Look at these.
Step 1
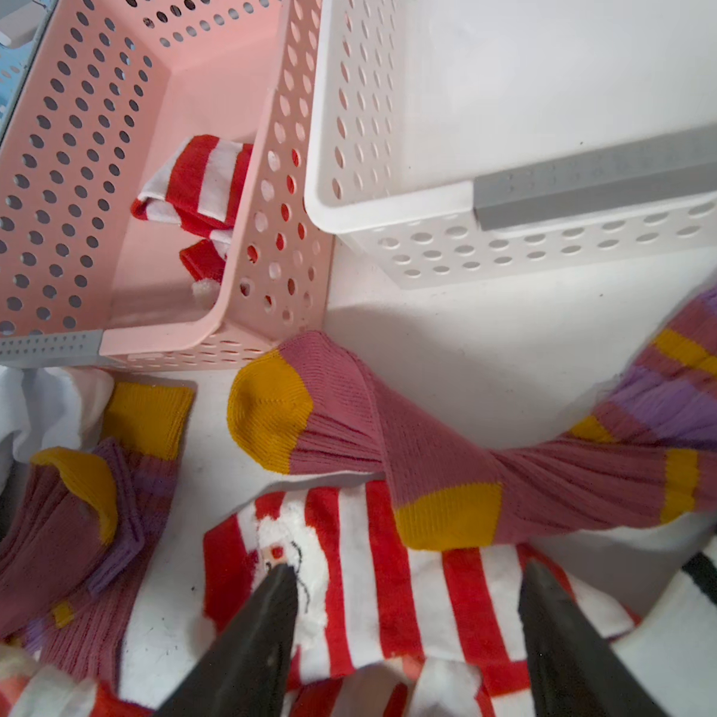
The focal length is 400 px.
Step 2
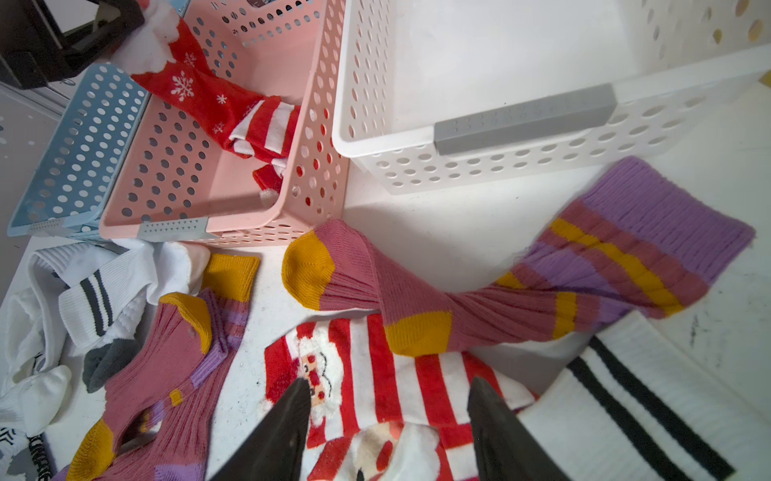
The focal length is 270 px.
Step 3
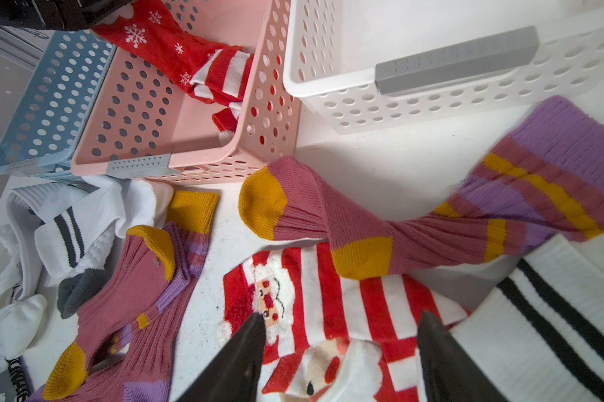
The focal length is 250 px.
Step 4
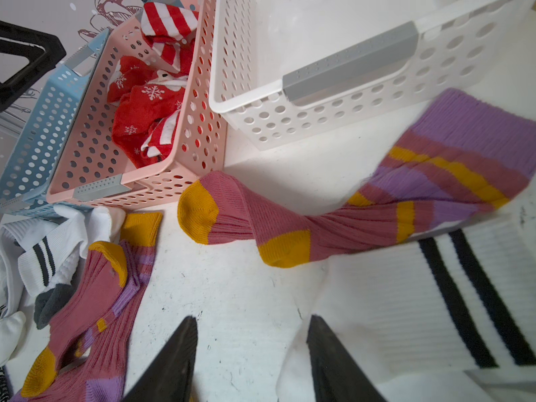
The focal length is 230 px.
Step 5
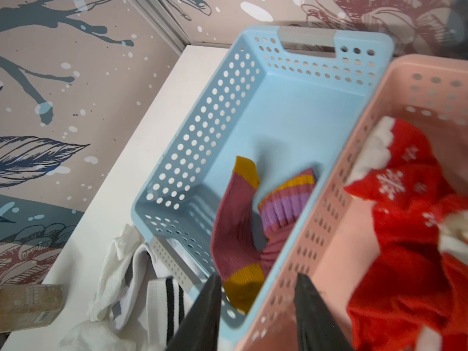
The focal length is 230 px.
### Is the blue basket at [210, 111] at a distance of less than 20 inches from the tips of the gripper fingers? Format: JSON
{"result": true}

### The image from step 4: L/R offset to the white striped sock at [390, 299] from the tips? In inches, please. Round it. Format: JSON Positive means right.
{"right_in": 4}

